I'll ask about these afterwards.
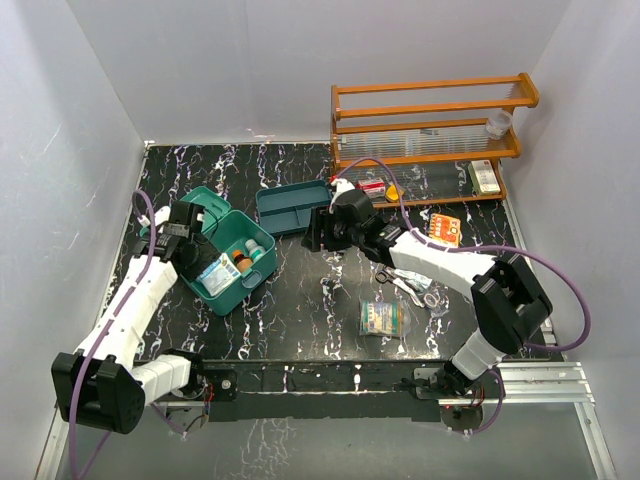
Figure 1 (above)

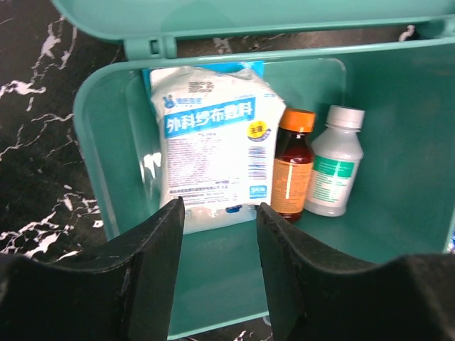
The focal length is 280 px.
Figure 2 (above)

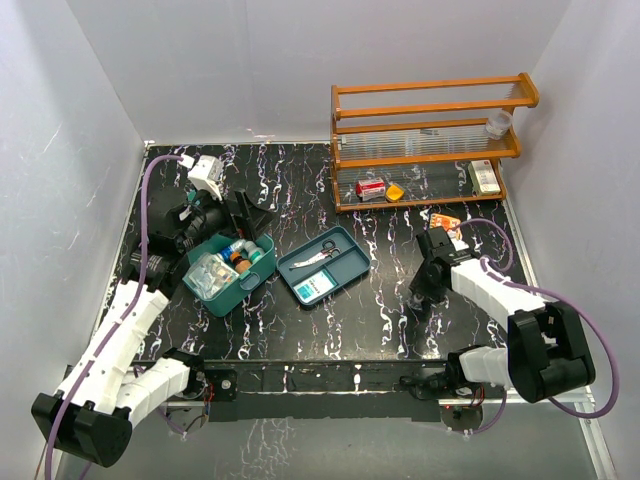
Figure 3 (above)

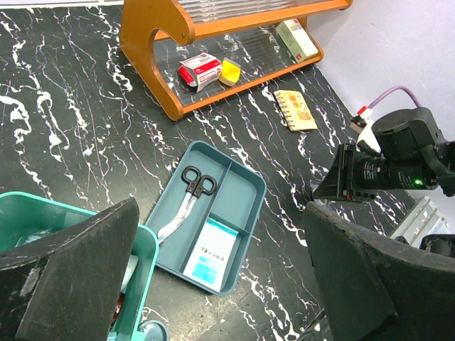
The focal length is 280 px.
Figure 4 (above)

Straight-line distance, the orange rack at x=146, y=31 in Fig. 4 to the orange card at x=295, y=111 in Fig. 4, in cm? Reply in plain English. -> The straight-line distance between the orange rack at x=146, y=31 in Fig. 4 and the orange card at x=295, y=111 in Fig. 4 is 35.9 centimetres.
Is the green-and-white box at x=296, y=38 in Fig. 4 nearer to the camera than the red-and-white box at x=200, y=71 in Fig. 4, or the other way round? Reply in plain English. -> Looking at the red-and-white box at x=200, y=71 in Fig. 4 and the green-and-white box at x=296, y=38 in Fig. 4, what sits nearer the lens is the red-and-white box.
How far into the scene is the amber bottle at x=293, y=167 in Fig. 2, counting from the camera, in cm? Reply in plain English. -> The estimated depth of the amber bottle at x=293, y=167 in Fig. 2 from the camera is 23.4 centimetres.
